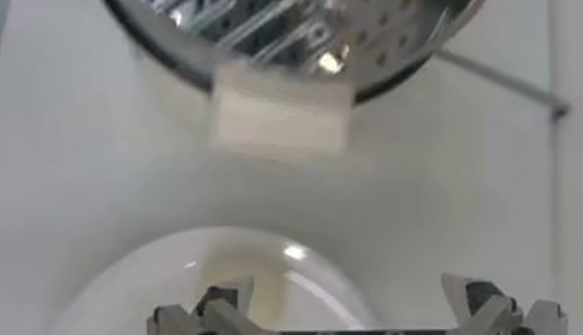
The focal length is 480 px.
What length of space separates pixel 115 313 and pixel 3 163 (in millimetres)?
170

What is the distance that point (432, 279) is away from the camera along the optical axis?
48.2 centimetres

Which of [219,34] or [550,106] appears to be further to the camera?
[550,106]

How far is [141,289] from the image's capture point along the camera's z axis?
1.413 ft

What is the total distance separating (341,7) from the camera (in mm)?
363

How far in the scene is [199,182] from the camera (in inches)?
18.46

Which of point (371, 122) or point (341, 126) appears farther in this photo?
point (371, 122)

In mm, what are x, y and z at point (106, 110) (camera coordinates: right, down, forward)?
(-175, -54, 469)

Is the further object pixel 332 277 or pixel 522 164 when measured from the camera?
pixel 522 164

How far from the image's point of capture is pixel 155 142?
0.470 metres

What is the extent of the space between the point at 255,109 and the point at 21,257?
0.285 metres

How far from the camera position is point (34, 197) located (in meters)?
0.445

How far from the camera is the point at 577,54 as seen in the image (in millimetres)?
560

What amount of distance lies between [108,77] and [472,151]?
1.260 ft

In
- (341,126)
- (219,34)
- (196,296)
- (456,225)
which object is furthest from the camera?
(456,225)

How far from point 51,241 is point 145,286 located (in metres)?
0.094

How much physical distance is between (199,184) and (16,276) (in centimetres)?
17.4

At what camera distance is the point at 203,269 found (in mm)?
442

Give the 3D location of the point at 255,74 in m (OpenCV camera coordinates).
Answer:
(-0.020, -0.053, 0.277)

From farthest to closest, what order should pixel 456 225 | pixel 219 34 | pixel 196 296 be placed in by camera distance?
pixel 456 225 → pixel 196 296 → pixel 219 34

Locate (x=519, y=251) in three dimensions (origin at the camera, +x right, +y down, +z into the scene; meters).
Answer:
(0.249, 0.092, 0.501)

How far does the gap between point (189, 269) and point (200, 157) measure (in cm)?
10.7

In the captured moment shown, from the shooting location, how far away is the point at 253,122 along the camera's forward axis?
0.286m
